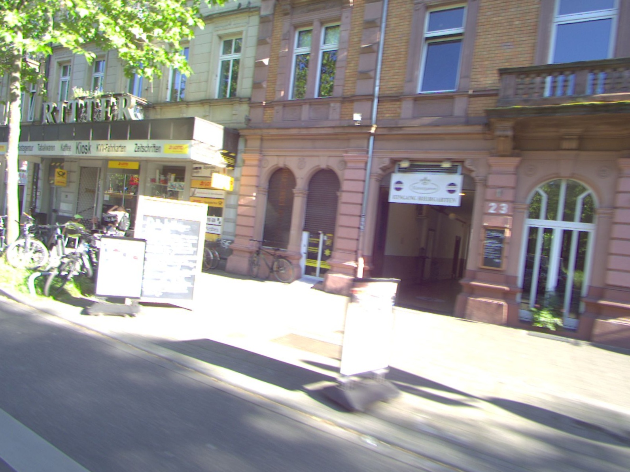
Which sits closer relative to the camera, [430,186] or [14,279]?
[14,279]

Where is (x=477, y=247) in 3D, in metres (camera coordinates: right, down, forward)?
(3.83, 0.26, 8.95)

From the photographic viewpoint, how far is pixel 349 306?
8863mm

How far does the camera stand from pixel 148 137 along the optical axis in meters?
12.1

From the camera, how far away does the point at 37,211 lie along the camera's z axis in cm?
1875

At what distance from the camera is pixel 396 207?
525 inches

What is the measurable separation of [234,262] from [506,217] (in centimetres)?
784

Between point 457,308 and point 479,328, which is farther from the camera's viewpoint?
point 457,308

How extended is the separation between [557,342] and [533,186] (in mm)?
3328

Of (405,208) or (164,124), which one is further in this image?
(405,208)

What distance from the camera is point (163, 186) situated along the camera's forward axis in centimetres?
1567

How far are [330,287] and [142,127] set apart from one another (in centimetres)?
744

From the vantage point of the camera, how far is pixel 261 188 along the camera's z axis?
12.2 metres

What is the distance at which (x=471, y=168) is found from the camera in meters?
9.42

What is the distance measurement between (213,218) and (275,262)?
3.09 m

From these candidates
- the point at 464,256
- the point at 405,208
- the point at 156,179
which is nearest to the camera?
the point at 405,208

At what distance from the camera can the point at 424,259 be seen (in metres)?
16.1

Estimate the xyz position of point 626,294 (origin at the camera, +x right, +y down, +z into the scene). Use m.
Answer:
(6.18, 1.11, 7.36)

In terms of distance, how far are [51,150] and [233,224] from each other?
7709 mm

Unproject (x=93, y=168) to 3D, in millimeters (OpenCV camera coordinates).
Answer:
(-9650, -2809, 17754)

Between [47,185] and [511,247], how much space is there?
1972 cm

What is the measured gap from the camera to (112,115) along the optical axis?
44.9 ft

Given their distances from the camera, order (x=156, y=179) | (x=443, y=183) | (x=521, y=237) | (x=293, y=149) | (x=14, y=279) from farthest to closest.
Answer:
(x=156, y=179) > (x=293, y=149) > (x=443, y=183) > (x=521, y=237) > (x=14, y=279)
